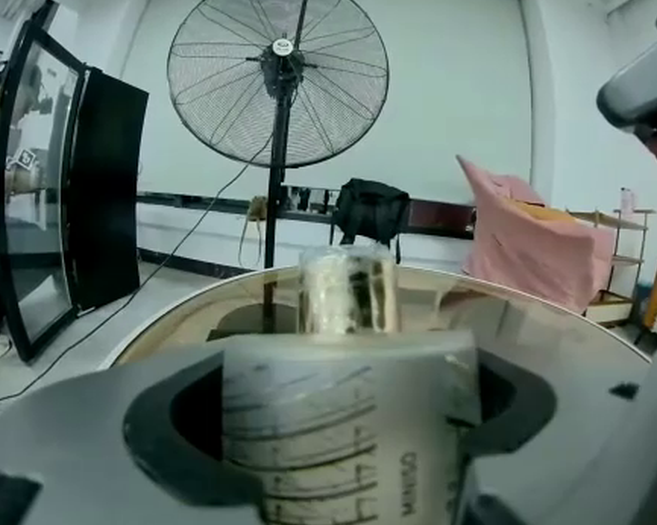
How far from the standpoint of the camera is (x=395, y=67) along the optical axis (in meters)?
1.120

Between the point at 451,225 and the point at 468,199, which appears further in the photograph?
the point at 451,225

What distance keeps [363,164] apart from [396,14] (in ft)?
3.885

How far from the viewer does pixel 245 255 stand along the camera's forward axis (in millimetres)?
1362

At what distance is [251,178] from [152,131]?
101.1 centimetres

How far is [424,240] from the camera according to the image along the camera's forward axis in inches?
55.24

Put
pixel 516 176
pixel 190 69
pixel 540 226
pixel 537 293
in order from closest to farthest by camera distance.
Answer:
pixel 190 69
pixel 540 226
pixel 537 293
pixel 516 176

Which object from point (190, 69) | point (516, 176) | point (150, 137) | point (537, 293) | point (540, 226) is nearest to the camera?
point (190, 69)

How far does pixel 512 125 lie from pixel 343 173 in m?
1.268

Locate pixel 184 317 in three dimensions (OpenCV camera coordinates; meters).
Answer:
(-0.163, 0.067, 0.244)

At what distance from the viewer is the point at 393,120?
4.035 ft

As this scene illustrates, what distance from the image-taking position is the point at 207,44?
0.485m

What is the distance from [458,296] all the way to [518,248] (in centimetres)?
62.2

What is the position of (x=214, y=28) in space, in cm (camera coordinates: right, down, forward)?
(-39.8, -73.1, 46.8)

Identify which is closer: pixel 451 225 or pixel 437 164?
pixel 437 164

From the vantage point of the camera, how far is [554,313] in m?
0.306

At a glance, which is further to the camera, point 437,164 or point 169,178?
point 169,178

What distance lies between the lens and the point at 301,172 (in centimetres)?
140.1

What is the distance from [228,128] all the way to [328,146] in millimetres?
329

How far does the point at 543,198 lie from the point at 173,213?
256.2cm

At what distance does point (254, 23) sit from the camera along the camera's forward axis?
1.664ft

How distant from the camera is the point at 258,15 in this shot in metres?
0.499

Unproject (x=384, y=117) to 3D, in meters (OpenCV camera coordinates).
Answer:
(0.350, -0.912, 1.231)
